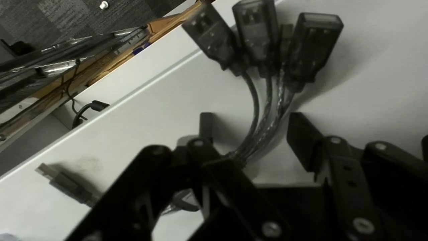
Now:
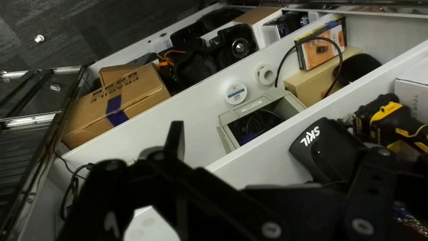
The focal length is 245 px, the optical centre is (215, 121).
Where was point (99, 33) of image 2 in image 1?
out of view
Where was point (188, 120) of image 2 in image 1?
hidden
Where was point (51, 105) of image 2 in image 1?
[93, 55]
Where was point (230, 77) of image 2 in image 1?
out of view
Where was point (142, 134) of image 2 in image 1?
[166, 65]
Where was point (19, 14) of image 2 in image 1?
out of view
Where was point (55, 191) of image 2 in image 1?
hidden
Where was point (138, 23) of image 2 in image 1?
out of view
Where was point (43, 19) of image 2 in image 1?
out of view
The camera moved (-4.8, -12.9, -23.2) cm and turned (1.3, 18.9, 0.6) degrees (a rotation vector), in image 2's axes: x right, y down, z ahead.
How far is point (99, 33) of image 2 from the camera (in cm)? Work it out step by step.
Same point in image 1: out of view, so can't triangulate
Estimated depth ≈ 123.0 cm
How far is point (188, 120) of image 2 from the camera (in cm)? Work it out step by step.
Same point in image 1: hidden, so can't triangulate
Estimated depth ≈ 66.4 cm
